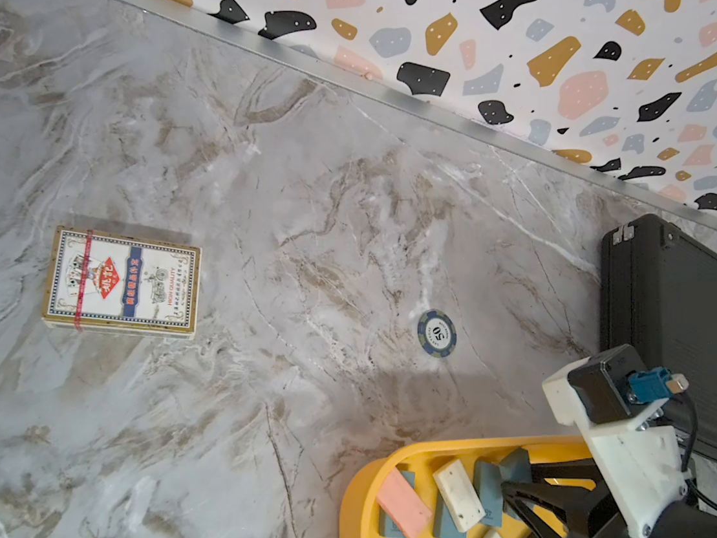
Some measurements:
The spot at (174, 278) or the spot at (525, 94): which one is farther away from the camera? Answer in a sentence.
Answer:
In this photo, of the spot at (174, 278) and the spot at (525, 94), the more distant one is the spot at (525, 94).
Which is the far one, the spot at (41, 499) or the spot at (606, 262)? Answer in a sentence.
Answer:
Of the spot at (41, 499) and the spot at (606, 262), the one farther from the camera is the spot at (606, 262).
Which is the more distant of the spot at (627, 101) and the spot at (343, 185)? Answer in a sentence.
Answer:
Of the spot at (627, 101) and the spot at (343, 185), the one with the larger depth is the spot at (627, 101).
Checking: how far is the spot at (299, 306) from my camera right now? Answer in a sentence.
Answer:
The z-distance from the camera to the spot at (299, 306) is 34.1 cm.
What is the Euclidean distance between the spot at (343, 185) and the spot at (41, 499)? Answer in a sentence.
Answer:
The actual distance between the spot at (343, 185) and the spot at (41, 499) is close to 30.6 cm.
